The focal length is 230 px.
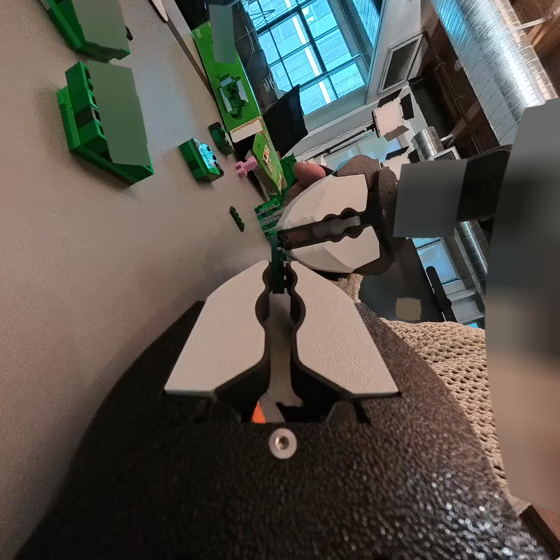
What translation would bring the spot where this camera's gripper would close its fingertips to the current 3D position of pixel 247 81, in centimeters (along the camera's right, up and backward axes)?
(-6.6, 39.3, -33.3)

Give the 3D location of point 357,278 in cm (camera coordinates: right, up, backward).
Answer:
(8.1, 0.2, -24.3)

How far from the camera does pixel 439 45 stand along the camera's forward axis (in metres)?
3.037

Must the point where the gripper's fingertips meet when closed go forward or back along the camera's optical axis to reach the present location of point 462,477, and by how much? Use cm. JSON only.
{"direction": "back", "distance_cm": 9.6}

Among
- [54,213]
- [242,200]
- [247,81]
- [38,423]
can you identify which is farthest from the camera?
[247,81]

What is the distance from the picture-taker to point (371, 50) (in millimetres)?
3711

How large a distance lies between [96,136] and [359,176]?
154 millimetres

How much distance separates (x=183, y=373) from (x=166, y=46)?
1.373ft

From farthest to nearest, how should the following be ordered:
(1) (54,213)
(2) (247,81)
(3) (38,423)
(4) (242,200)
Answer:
(2) (247,81) → (4) (242,200) → (1) (54,213) → (3) (38,423)

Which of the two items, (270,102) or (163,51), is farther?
(270,102)

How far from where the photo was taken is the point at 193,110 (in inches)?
12.30

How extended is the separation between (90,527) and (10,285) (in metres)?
0.067

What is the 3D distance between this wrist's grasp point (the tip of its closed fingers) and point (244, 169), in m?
0.361

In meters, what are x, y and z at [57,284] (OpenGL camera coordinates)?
(-0.075, -0.002, -0.079)

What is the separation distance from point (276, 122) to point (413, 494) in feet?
5.618

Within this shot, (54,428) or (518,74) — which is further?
(518,74)

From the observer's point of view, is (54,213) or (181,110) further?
(181,110)

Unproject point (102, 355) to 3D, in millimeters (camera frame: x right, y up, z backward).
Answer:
(-64, -27, -85)

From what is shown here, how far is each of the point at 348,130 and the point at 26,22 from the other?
4.963m

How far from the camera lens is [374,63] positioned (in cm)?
326.9

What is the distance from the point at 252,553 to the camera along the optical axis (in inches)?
1.45

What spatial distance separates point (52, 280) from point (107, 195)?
0.056 meters

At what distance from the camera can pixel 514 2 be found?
7.771 ft

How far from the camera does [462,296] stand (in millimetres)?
3703

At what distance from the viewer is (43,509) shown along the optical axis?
0.189 ft

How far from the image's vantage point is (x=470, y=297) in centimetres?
376.0

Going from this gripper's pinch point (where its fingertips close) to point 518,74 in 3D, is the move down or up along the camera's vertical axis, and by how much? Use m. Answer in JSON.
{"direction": "up", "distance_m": 1.671}
